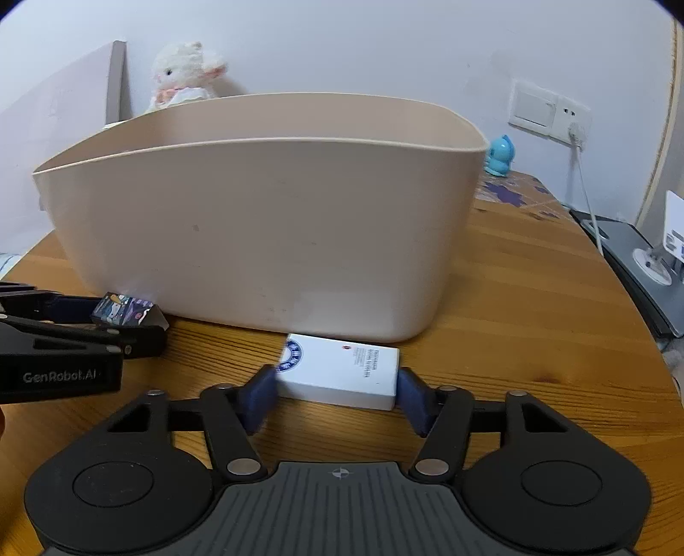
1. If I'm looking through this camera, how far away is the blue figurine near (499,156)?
~43.4 centimetres
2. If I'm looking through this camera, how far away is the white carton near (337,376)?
~14.0 centimetres
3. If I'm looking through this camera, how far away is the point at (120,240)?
~13.9 centimetres
